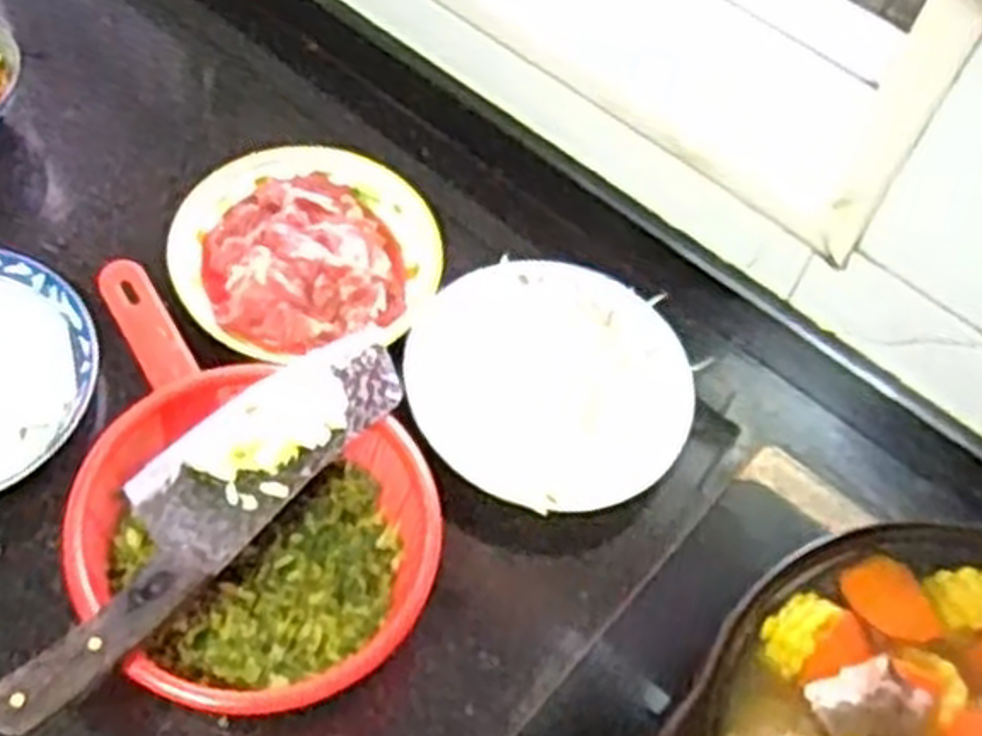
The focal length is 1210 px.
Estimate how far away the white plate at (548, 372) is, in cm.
75.2
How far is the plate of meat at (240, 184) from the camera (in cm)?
79.8
